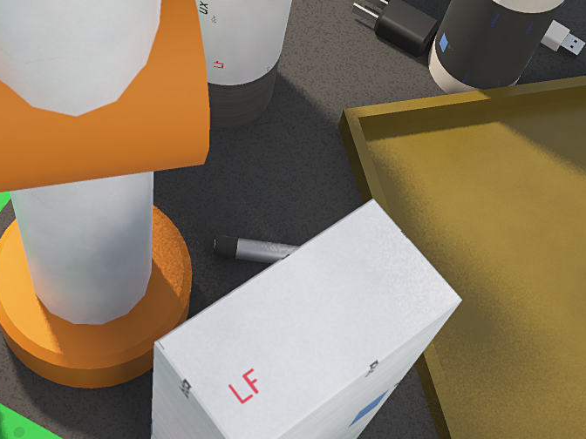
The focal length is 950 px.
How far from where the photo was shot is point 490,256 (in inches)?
19.67

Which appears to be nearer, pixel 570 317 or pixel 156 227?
pixel 156 227

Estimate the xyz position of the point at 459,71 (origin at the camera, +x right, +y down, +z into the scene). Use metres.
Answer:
(0.092, -0.082, 0.530)

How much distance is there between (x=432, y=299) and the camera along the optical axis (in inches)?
11.30

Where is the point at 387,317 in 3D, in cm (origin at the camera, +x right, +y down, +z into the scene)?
(2.8, 2.9, 28.2)

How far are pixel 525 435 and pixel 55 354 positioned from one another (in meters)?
0.223

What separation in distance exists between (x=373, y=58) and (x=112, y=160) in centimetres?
29.6

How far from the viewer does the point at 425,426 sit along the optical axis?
0.455 m

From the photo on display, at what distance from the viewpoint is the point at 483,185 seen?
20.46 inches

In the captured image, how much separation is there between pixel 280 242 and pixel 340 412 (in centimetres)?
18.7

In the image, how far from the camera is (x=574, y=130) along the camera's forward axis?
0.546 m

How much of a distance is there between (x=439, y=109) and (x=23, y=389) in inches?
10.38

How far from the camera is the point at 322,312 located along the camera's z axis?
28.0 cm

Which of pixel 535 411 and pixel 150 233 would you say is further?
pixel 535 411

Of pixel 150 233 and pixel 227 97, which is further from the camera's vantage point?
pixel 227 97

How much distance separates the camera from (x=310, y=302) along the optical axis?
28.1 cm

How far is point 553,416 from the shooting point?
1.519ft
